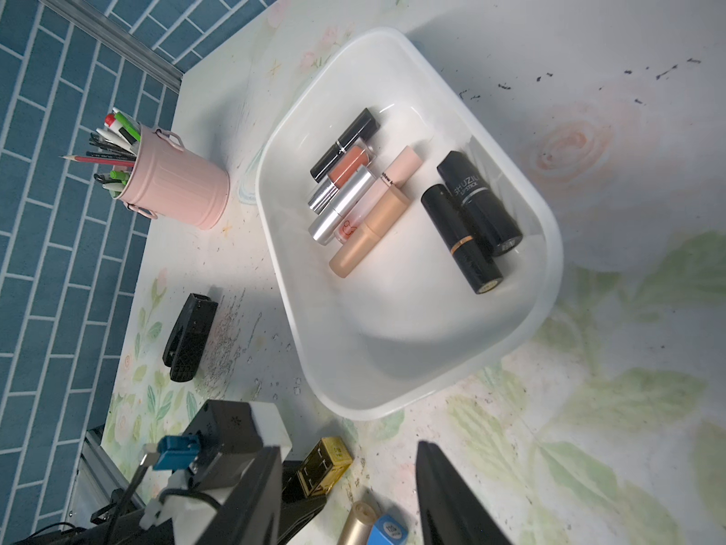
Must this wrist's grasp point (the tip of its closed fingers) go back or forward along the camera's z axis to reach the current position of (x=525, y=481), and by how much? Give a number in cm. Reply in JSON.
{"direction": "forward", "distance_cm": 8.7}

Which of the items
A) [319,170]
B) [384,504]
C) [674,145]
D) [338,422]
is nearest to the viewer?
[674,145]

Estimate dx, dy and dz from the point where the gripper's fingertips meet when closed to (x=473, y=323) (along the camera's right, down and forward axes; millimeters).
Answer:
(81, -21, 120)

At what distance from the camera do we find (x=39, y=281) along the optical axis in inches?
19.96

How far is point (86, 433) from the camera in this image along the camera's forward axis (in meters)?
0.56

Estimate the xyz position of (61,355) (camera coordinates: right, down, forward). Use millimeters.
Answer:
(-573, 146, 532)

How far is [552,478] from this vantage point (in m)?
0.17

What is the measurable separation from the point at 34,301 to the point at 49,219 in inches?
5.53

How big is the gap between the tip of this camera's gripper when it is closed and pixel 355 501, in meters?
0.18

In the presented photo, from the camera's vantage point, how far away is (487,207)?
20.3cm

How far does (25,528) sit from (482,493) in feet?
2.63

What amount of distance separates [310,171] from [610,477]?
0.966 ft

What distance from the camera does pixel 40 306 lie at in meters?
0.51

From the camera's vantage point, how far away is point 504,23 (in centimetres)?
25.1

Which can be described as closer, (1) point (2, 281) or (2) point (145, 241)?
(1) point (2, 281)

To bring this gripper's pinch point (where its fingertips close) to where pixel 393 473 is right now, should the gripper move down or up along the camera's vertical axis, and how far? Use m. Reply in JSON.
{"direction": "down", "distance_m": 0.084}

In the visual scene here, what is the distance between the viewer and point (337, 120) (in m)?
0.28

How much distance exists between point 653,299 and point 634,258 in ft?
0.07

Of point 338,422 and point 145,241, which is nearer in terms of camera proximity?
point 338,422

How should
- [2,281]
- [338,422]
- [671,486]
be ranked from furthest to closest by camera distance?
[2,281] > [338,422] > [671,486]

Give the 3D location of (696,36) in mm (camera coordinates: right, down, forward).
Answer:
(181, -120, 185)

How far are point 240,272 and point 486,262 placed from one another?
0.970 feet

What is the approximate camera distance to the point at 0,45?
1.544 feet

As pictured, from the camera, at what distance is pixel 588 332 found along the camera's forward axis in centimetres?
18.1

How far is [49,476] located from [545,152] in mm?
881

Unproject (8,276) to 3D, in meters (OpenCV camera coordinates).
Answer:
(-0.604, 0.006, 0.475)

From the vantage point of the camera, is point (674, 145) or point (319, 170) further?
point (319, 170)
